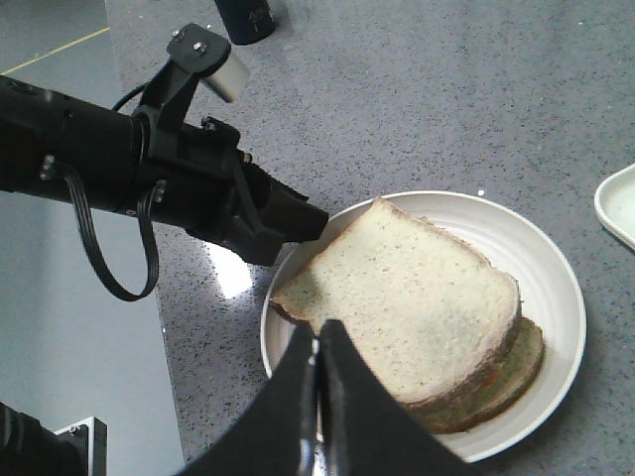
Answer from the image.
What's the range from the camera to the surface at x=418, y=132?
Approximately 46.8 centimeters

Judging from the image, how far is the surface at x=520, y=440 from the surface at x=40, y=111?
Approximately 30.0 centimeters

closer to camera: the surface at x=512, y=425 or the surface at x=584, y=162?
The surface at x=512, y=425

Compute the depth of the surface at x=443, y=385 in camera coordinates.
Approximately 24.5 centimeters

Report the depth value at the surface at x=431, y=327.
Approximately 26.7 centimeters

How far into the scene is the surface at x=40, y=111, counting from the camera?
Approximately 24.0 centimeters

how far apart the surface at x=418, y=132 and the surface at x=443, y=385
Approximately 28.2 centimeters

